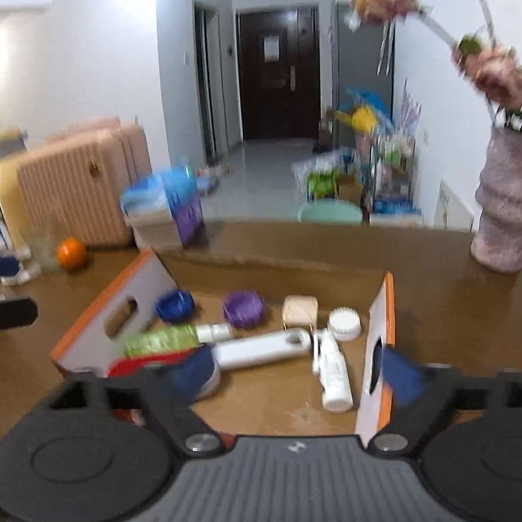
<question>I need the width of the white bottle seen at (336, 398).</question>
<answer>About 2.7 cm.</answer>
<question>What's the length of the vector from the white bottle seen at (336, 398) to the box seen at (276, 398)?</question>
<answer>About 6.5 cm.</answer>
